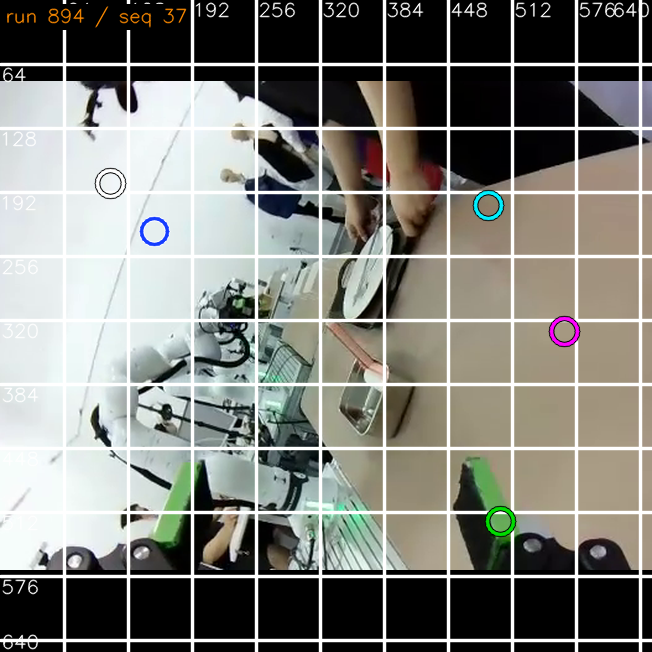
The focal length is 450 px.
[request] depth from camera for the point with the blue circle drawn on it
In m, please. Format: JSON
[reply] {"result_m": 4.54}
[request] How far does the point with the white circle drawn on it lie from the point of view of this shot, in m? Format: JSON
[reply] {"result_m": 4.31}
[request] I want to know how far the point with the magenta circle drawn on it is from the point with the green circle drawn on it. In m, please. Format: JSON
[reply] {"result_m": 0.41}
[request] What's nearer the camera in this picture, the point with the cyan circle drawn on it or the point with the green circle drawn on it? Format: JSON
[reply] {"result": "point with the green circle drawn on it"}
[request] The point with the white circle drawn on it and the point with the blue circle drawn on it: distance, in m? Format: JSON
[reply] {"result_m": 0.75}
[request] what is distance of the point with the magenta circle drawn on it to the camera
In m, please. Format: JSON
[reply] {"result_m": 0.45}
